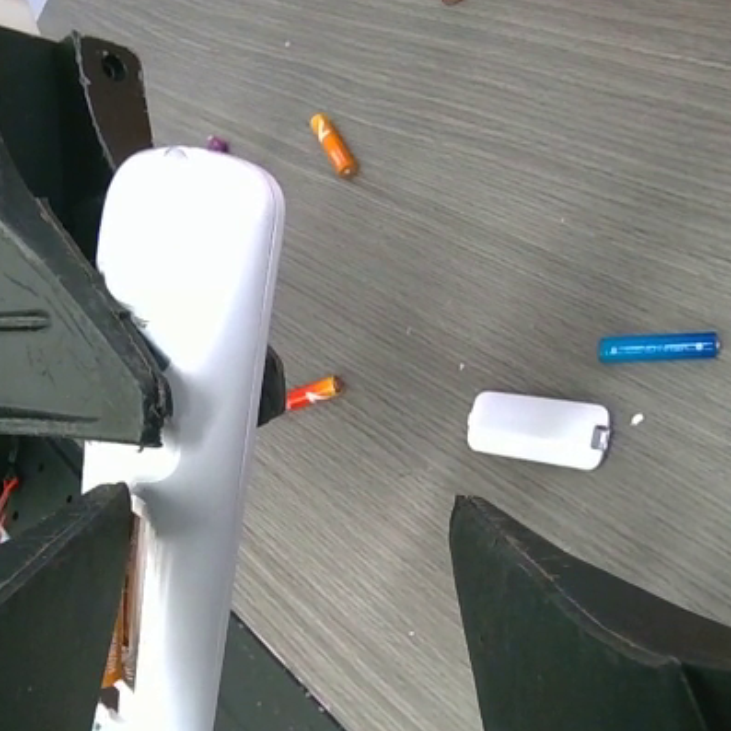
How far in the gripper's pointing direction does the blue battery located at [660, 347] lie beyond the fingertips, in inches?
4.7 inches
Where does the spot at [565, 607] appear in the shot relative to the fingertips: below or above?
Below
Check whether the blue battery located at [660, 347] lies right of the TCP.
Yes
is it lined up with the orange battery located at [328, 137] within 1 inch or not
No
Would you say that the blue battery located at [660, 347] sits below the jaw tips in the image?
No
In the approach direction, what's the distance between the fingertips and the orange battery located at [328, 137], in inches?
11.2 inches
